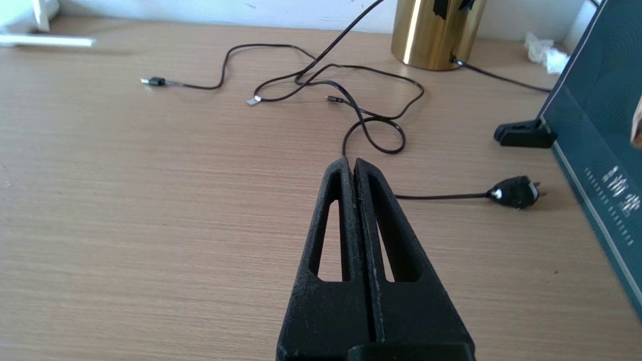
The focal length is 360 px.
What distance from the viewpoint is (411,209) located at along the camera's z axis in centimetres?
35.4

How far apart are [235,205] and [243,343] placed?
5.17 inches

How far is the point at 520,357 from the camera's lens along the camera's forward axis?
0.262m

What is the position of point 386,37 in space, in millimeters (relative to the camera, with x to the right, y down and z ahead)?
(108, -236, 597)

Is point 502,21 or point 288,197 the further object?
point 502,21

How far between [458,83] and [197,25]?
0.431 metres

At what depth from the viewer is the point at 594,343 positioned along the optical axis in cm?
27.1

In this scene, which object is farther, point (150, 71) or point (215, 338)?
point (150, 71)

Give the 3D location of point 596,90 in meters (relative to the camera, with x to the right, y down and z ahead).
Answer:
(0.272, -0.088, 0.356)

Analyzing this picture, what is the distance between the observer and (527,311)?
28.7cm

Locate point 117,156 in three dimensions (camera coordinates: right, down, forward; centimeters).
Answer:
(-21.9, -2.6, 39.1)

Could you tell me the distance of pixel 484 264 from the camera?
0.315 metres

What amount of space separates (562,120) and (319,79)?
30.1 centimetres

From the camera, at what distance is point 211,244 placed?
31.8cm

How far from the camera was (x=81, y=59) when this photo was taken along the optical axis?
1.725ft

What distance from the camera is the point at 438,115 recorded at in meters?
0.457

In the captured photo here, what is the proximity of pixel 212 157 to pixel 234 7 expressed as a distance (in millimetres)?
330

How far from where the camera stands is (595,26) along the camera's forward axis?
0.359 meters

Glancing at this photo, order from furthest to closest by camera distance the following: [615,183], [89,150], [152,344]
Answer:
[89,150] > [615,183] > [152,344]

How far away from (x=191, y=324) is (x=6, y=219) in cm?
21.4

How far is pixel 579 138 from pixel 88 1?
0.745m

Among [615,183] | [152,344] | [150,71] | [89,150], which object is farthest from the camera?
[150,71]

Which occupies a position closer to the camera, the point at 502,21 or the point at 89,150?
the point at 89,150
